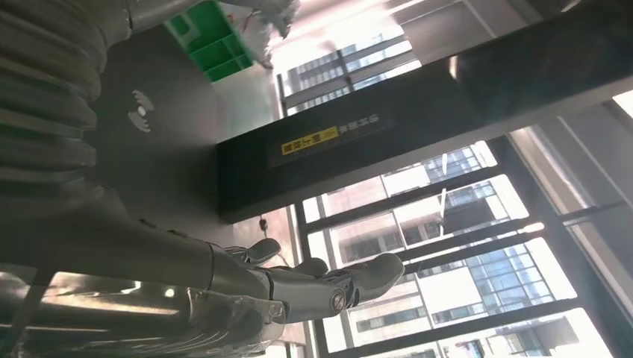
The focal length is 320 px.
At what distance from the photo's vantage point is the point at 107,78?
33.9 centimetres

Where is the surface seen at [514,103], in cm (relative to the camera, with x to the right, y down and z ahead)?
(25.3, -10.2, 40.5)

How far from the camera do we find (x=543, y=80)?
0.405m

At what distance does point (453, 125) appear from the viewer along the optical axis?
0.417 metres

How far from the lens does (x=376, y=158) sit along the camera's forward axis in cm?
43.0

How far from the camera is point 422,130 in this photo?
1.399ft

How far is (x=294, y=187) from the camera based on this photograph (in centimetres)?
45.1

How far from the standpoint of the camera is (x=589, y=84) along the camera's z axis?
38.6 centimetres

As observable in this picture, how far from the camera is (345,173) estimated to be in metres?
0.436

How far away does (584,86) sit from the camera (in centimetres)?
38.7
